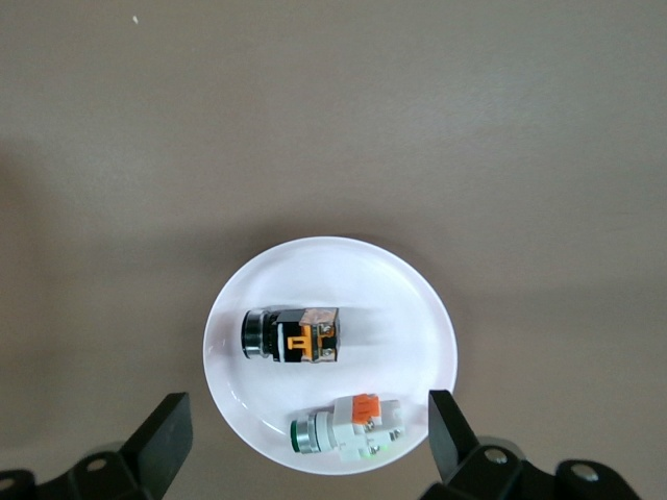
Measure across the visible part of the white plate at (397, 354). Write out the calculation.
True size ~ 18.2 cm
Opposite edges: (269, 458), (387, 251)
Apparent size = sqrt((387 - 269)**2 + (458 - 251)**2) = 238 px
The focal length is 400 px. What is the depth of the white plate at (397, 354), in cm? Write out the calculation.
Distance from the camera = focal length * true size / apparent size = 400 * 18.2 / 238 = 30.6 cm
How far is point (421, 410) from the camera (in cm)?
30.0
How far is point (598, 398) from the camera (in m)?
0.299
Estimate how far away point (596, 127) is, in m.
0.267
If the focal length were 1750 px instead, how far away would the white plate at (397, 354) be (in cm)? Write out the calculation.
Distance from the camera = focal length * true size / apparent size = 1750 * 18.2 / 238 = 133.8 cm
